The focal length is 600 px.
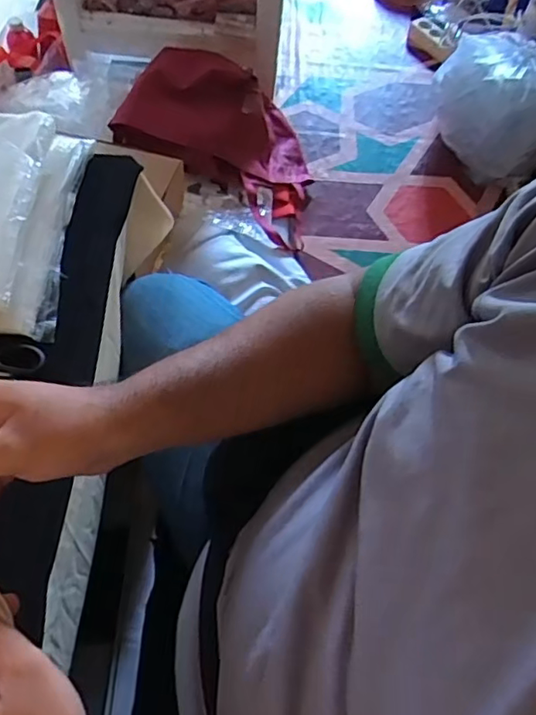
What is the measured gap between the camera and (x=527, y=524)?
24.8 cm

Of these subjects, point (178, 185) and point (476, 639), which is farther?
point (178, 185)

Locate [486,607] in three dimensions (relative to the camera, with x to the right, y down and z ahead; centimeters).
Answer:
(8.7, 10.0, 24.9)

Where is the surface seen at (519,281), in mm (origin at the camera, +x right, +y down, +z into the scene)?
(122, -38, 296)

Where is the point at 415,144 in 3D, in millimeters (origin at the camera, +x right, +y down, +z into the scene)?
(366, -531, 1483)

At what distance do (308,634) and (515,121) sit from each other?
4.233 feet

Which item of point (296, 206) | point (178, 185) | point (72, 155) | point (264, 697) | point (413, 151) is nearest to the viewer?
point (264, 697)

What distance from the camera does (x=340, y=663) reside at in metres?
0.31

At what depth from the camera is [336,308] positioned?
44.5 centimetres

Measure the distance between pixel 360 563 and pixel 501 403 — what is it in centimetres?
11.3

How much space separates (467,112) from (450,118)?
0.05 m

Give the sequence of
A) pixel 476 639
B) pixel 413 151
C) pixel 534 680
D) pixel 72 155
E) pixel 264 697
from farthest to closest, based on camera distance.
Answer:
pixel 413 151 > pixel 72 155 > pixel 264 697 > pixel 476 639 > pixel 534 680

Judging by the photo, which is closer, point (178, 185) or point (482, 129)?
point (178, 185)

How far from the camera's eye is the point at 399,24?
5.710 feet

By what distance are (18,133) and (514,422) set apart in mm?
541

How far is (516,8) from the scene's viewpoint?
1.52m

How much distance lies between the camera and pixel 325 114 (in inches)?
59.99

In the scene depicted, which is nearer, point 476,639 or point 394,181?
point 476,639

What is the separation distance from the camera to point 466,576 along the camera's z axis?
26.0 cm

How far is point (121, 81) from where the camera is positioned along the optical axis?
50.92 inches

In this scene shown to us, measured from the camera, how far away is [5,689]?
0.30 meters

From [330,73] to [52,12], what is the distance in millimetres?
736

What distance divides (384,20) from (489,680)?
6.270ft
